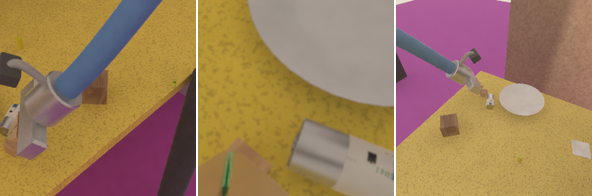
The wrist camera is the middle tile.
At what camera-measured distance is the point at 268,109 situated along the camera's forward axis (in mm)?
200

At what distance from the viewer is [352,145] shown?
16.7 centimetres

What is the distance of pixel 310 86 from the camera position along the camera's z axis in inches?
8.35

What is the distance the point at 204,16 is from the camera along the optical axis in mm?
222

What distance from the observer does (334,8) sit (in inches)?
9.41

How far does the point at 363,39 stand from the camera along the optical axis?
231 millimetres

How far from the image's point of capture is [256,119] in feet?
0.643
